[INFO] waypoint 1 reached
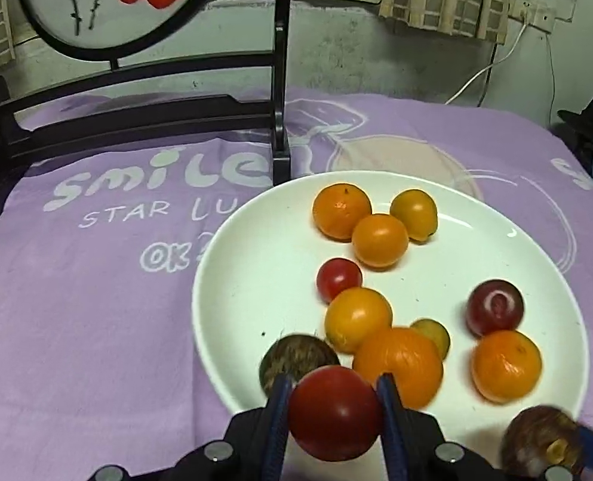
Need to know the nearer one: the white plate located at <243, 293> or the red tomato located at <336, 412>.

red tomato

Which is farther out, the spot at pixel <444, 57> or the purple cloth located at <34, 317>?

spot at pixel <444, 57>

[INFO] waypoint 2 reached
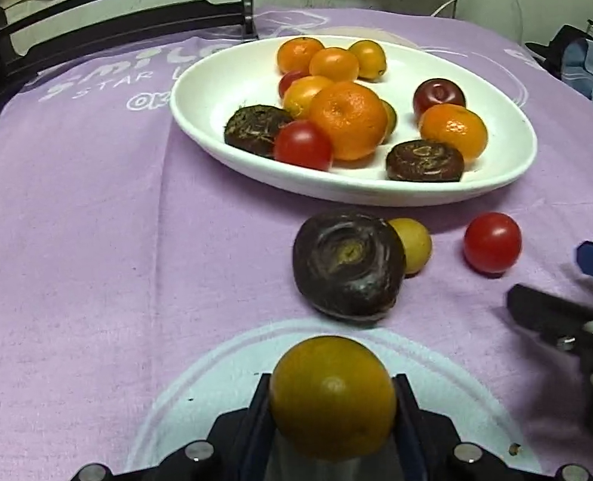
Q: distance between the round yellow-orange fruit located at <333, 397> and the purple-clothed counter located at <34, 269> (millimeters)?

168

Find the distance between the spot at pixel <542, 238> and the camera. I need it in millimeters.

182

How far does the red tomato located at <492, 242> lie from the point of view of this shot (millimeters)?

151

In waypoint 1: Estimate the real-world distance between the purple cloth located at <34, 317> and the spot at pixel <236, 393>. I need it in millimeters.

175

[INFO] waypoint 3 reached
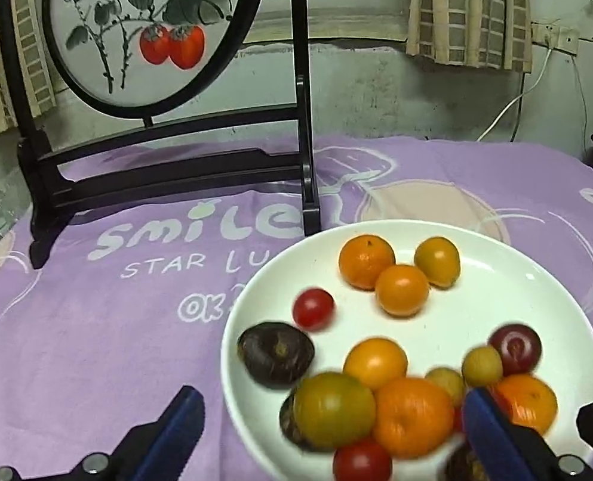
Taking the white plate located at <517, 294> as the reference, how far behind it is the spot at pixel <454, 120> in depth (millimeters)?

723

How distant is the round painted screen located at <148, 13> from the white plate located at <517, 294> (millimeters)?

424

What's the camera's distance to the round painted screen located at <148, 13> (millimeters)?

291

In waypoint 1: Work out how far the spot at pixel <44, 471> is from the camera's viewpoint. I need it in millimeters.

137

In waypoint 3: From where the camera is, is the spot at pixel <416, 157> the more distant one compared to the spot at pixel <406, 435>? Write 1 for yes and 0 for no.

1

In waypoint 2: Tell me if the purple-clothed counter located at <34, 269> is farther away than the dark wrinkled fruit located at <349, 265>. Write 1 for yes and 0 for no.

1

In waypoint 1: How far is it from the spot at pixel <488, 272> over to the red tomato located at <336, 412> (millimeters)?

216

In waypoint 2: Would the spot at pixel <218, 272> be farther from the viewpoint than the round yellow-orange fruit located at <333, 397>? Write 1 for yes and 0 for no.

1

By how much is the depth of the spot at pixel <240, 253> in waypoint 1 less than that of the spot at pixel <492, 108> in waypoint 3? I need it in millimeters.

695

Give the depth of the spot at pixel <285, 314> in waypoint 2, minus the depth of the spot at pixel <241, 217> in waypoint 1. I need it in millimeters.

-107

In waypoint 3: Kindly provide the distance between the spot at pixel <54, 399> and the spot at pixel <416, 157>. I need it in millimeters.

472

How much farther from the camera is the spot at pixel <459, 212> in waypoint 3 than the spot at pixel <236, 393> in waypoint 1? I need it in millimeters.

190

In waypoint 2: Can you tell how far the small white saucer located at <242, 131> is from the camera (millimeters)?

195

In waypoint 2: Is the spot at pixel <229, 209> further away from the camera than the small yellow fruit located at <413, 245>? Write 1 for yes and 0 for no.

1

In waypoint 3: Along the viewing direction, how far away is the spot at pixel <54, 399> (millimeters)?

214

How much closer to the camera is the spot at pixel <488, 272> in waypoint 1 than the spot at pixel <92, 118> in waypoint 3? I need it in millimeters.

683

